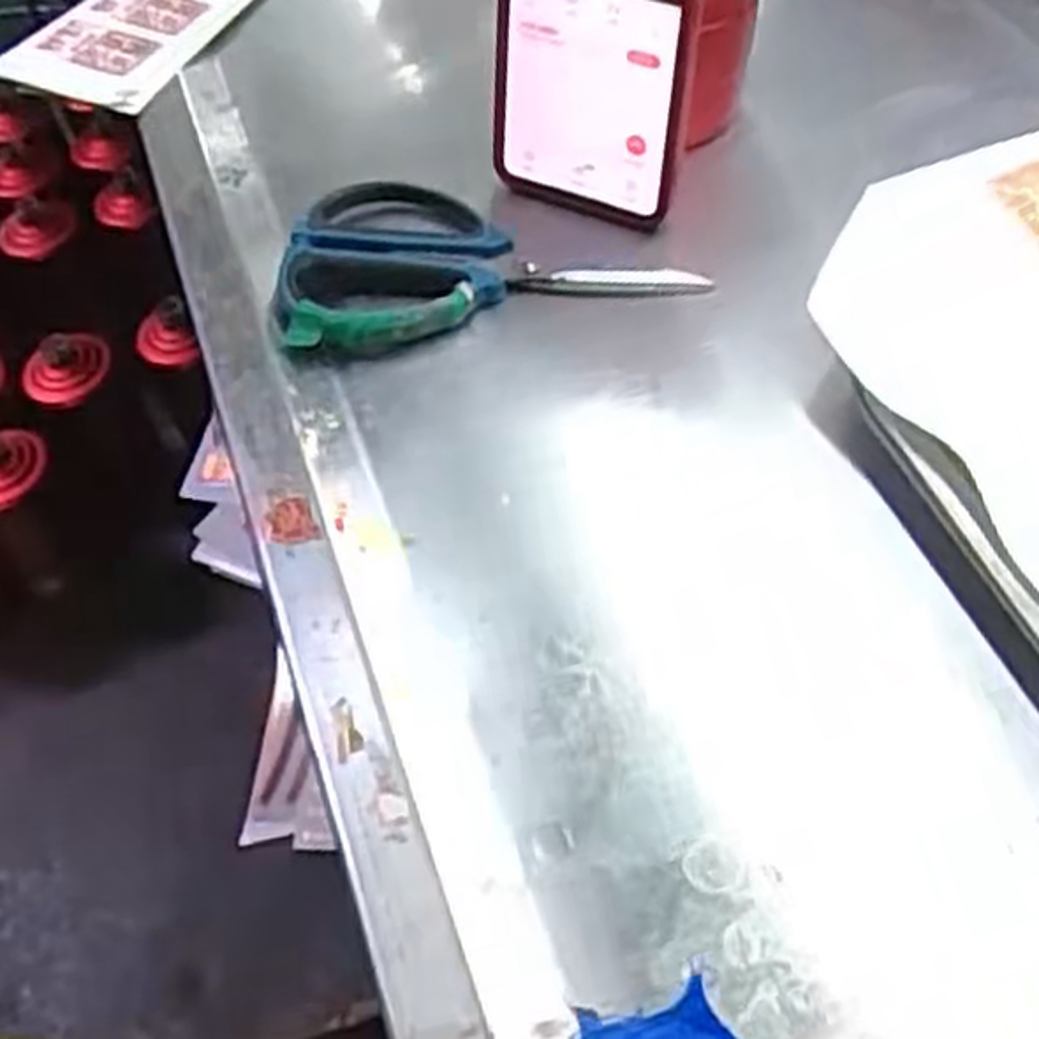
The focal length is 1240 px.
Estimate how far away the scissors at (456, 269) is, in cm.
49.8
